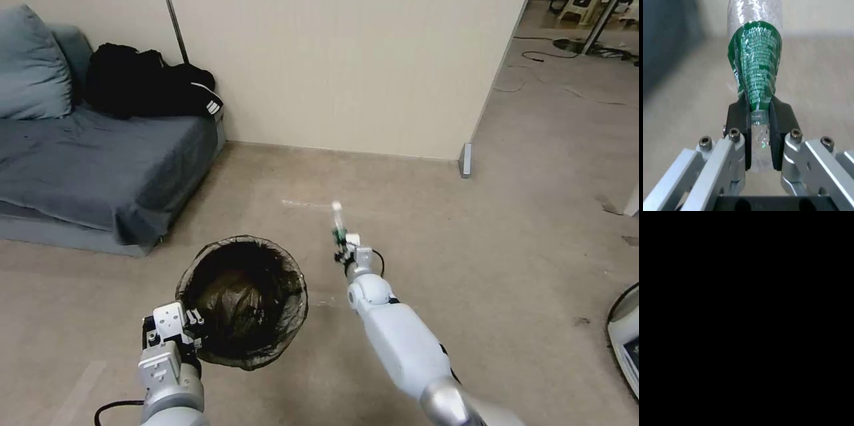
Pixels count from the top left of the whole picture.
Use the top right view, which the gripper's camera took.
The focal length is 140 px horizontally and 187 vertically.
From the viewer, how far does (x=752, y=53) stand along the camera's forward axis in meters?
0.116

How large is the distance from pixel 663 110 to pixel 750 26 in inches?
22.70

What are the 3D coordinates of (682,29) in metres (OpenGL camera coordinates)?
(-0.332, 0.287, -0.711)

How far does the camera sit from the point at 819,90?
1.564 ft

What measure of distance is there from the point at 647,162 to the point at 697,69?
42.3cm

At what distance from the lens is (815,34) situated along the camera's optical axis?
0.711 meters

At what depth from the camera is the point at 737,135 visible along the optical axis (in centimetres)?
8.4

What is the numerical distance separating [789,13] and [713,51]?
0.458 m

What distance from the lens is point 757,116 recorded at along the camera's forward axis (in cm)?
11.0

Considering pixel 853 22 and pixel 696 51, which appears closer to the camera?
pixel 853 22

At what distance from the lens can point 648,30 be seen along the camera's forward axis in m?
0.559

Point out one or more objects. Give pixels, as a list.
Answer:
- crushed clear plastic bottle [755,67]

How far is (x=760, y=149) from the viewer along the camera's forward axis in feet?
0.384

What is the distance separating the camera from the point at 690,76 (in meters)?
0.717

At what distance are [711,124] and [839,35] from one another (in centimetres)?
66.2

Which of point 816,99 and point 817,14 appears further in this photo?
point 817,14

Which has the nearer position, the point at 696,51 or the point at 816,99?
the point at 816,99

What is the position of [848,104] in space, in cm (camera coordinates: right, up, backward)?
(29.3, 0.3, -41.8)
